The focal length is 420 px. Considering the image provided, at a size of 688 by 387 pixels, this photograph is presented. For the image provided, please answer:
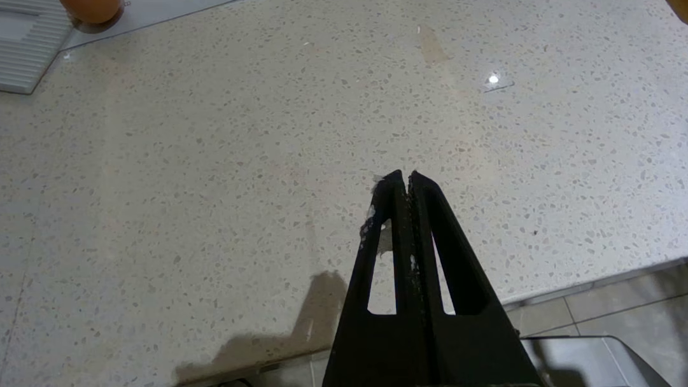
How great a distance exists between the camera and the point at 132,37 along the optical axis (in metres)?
0.360

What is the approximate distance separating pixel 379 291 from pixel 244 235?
95mm

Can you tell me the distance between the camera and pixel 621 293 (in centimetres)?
105.6

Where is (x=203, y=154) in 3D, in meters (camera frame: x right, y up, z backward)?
(-0.100, 0.028, -0.303)

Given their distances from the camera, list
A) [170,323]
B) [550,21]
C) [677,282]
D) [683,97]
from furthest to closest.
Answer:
[677,282]
[550,21]
[683,97]
[170,323]

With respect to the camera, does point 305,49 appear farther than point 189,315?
Yes

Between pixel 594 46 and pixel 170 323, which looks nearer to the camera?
pixel 170 323

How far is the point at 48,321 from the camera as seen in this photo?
25.5 cm

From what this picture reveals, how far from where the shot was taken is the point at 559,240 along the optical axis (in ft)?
0.830

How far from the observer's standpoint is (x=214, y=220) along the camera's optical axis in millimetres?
278

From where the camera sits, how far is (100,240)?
0.912ft

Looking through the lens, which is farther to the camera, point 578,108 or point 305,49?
point 305,49

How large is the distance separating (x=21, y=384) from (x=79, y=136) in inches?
6.72

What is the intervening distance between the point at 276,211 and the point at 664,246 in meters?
0.250

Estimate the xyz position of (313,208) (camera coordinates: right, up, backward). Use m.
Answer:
(-0.020, -0.010, -0.276)

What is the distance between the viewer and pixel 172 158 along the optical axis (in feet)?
0.996

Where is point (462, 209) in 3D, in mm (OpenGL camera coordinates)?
(78, -11, -267)

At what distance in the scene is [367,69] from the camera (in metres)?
0.327

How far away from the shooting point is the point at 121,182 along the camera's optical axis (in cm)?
29.7

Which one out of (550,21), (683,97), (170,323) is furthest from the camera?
(550,21)

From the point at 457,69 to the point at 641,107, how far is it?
0.138 meters

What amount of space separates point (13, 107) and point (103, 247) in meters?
0.156

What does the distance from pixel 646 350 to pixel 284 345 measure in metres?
1.146
